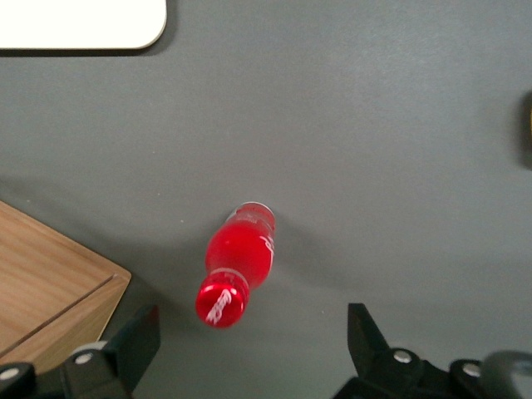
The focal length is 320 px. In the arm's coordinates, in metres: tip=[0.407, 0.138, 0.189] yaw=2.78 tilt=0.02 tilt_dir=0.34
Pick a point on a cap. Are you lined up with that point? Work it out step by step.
Cap: at (221, 302)
Where the gripper would land: (257, 263)
Offset right in the image ≈ -0.016 m
Offset up in the image ≈ -0.005 m
Image right, in the arm's axes = (cos(yaw), sin(yaw)) = (cos(2.78), sin(2.78)) = (-0.935, 0.354)
Image up, in the arm's axes = (-sin(yaw), cos(yaw)) = (-0.354, -0.935)
Move = offset right * image right + offset up * image up = -0.016 * (-0.935, 0.354) + (-0.005) * (-0.354, -0.935) = (0.017, -0.001) m
Goal = tip + move = (0.407, 0.138) + (0.017, -0.001) = (0.424, 0.137) m
Distance to move = sqrt(0.017^2 + (-0.001)^2) = 0.017 m
Lined up (within 0.02 m)? 0.017 < 0.02, so yes
